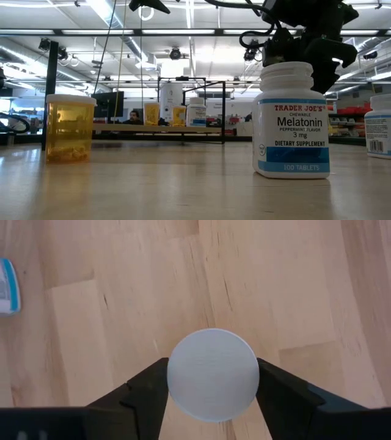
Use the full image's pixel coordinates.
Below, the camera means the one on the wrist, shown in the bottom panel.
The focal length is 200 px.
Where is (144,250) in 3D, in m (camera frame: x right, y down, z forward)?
(-0.041, -0.066, 0.164)

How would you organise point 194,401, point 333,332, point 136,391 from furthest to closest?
point 333,332 > point 194,401 > point 136,391

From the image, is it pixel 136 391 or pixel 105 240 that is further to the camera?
pixel 105 240

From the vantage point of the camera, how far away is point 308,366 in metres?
0.159

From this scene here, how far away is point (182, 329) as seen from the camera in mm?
163

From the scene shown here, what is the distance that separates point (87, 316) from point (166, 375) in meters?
0.112

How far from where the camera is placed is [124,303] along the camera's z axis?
0.166 meters

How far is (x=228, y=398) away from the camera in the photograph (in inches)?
3.67

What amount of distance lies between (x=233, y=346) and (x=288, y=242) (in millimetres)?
116

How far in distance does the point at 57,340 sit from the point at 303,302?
0.680ft

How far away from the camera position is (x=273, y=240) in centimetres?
15.9

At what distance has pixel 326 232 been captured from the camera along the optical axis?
0.157 meters

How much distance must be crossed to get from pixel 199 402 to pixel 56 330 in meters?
0.146

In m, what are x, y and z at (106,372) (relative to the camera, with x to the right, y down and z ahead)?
(-0.073, 0.036, 0.167)

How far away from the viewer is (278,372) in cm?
8.5

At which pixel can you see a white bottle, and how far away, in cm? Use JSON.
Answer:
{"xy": [212, 374], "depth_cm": 9.4}

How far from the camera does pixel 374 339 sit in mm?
156
